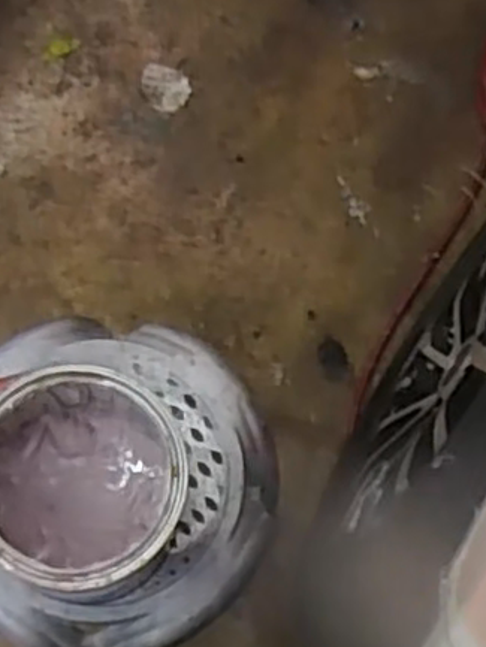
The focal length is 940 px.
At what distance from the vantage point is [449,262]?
4.753ft

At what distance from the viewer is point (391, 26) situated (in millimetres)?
1591

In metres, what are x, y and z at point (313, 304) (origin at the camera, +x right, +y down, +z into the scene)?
(0.105, -0.029, 1.415)

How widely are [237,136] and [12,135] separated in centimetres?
35.4

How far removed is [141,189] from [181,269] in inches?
5.89

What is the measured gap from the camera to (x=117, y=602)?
84.0 centimetres

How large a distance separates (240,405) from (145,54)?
0.838 metres

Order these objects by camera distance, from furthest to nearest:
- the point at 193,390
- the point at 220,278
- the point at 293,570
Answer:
the point at 220,278 > the point at 293,570 > the point at 193,390

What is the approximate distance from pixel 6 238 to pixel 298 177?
462 millimetres

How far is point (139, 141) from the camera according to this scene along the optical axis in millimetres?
1492

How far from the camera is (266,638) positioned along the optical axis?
1264 mm

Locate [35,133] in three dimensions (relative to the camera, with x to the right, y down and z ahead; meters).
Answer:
(-0.327, -0.298, 1.475)

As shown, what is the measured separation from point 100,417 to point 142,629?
0.202 metres

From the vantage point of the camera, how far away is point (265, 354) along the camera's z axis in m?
1.393

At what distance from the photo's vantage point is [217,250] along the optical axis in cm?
143.5

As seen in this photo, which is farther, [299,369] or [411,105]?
[411,105]

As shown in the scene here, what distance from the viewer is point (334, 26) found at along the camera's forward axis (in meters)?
1.587

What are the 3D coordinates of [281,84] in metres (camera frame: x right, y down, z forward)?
(0.063, -0.390, 1.545)

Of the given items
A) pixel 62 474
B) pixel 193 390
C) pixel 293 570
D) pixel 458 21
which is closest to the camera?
pixel 62 474

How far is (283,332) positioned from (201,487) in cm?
55.1

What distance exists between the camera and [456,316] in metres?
1.163

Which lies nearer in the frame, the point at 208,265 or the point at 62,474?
the point at 62,474

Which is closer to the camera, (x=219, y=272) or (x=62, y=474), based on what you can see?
(x=62, y=474)
